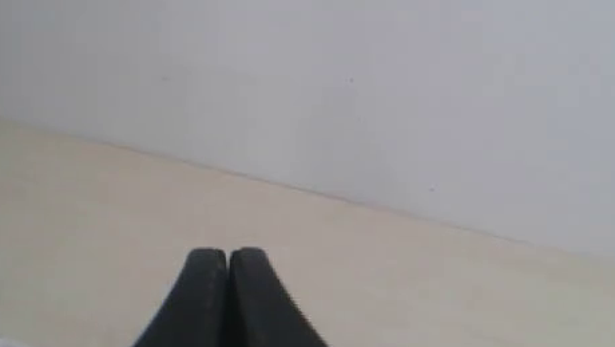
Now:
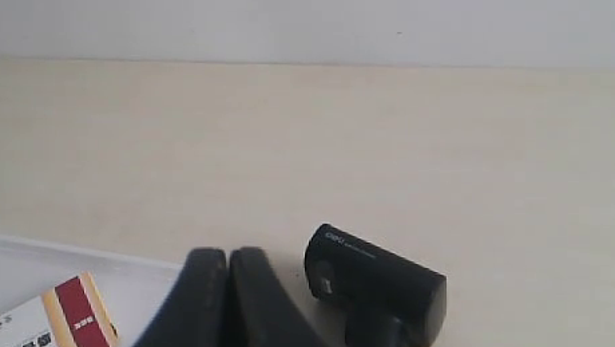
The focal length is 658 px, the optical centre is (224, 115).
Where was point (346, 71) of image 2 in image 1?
[371, 219]
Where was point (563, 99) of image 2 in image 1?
[582, 299]
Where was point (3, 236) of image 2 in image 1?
[14, 342]
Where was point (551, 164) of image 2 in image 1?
out of view
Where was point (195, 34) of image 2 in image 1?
[229, 152]
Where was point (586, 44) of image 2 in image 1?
[611, 247]
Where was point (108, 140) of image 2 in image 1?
[129, 249]
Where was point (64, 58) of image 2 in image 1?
[97, 145]
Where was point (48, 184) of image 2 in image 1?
[65, 289]
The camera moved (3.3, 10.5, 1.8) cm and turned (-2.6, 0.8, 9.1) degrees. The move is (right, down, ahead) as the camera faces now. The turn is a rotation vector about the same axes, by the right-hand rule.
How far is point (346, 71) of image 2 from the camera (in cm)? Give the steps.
Match in image 1: (371, 219)
Lens distortion: small
Corrected for the turn = (371, 219) rotated by (2.6, -0.8, -9.1) degrees = (373, 165)
Parallax in y = 165 - 71 = 94 px
Pixels from centre = 165 - 115 = 50 px
Depth = (focal length * move down - pixels from centre * move ahead) / parallax = (658 * 10.5 - 50 * 1.8) / 94 = (6909 - 90) / 94 = 6819 / 94 = 72.5 cm
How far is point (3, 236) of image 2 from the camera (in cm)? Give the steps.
Match in image 1: (14, 342)
Lens distortion: small
Corrected for the turn = (14, 342) rotated by (2.6, -0.8, -9.1) degrees = (43, 341)
Parallax in y = 341 - 236 = 105 px
Pixels from centre = 341 - 115 = 226 px
Depth = (focal length * move down - pixels from centre * move ahead) / parallax = (658 * 10.5 - 226 * 1.8) / 105 = (6909 - 406.8) / 105 = 6502.2 / 105 = 61.9 cm
